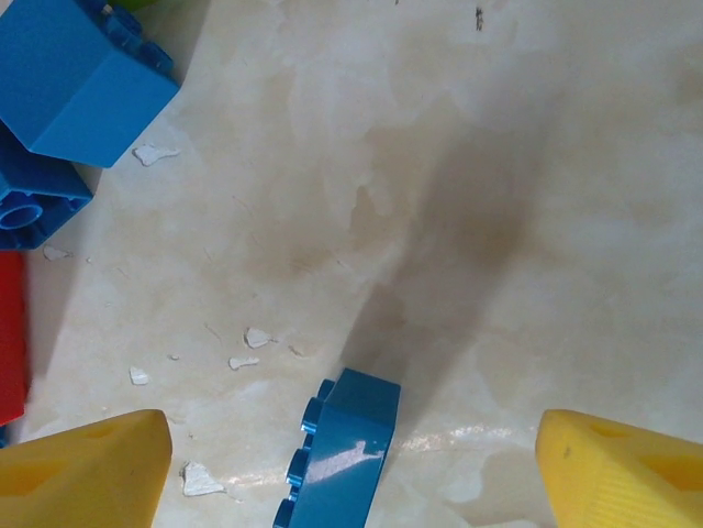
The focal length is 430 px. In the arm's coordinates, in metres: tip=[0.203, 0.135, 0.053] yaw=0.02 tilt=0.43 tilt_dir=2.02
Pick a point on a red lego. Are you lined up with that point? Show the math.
Red lego: at (13, 336)
Where the gripper would land: (369, 395)
Error right in the image ~ -0.132 m
Error up in the image ~ 0.008 m
Image right, in the arm's axes = (cos(yaw), sin(yaw)) = (cos(0.02), sin(0.02)) = (1.000, 0.020)
Image up, in the arm's axes = (-sin(yaw), cos(yaw)) = (-0.020, 1.000)
Move = error right * image right + error up * image up = -0.132 * (1.000, 0.020) + 0.008 * (-0.020, 1.000) = (-0.132, 0.005) m
Target = tip + move = (0.203, 0.135) + (-0.132, 0.005) = (0.071, 0.140) m
Distance to move = sqrt((-0.132)**2 + 0.005**2) = 0.132 m
Lined up (within 0.02 m)? 0.132 >= 0.02, so no
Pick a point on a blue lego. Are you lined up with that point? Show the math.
Blue lego: at (335, 468)
Where the gripper would land: (369, 395)
Error right in the image ~ -0.007 m
Error up in the image ~ -0.017 m
Image right, in the arm's axes = (cos(yaw), sin(yaw)) = (cos(0.02), sin(0.02)) = (1.000, 0.020)
Image up, in the arm's axes = (-sin(yaw), cos(yaw)) = (-0.020, 1.000)
Move = error right * image right + error up * image up = -0.007 * (1.000, 0.020) + (-0.017) * (-0.020, 1.000) = (-0.007, -0.017) m
Target = tip + move = (0.203, 0.135) + (-0.007, -0.017) = (0.196, 0.118) m
Distance to move = sqrt((-0.007)**2 + (-0.017)**2) = 0.018 m
Lined up (within 0.02 m)? 0.018 < 0.02, so yes
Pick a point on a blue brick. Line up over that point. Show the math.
Blue brick: at (42, 189)
Where the gripper would land: (369, 395)
Error right in the image ~ -0.100 m
Error up in the image ~ 0.057 m
Image right, in the arm's axes = (cos(yaw), sin(yaw)) = (cos(0.02), sin(0.02)) = (1.000, 0.020)
Image up, in the arm's axes = (-sin(yaw), cos(yaw)) = (-0.020, 1.000)
Move = error right * image right + error up * image up = -0.100 * (1.000, 0.020) + 0.057 * (-0.020, 1.000) = (-0.101, 0.055) m
Target = tip + move = (0.203, 0.135) + (-0.101, 0.055) = (0.102, 0.190) m
Distance to move = sqrt((-0.101)**2 + 0.055**2) = 0.115 m
Lined up before moving (within 0.02 m)? 0.115 >= 0.02, so no
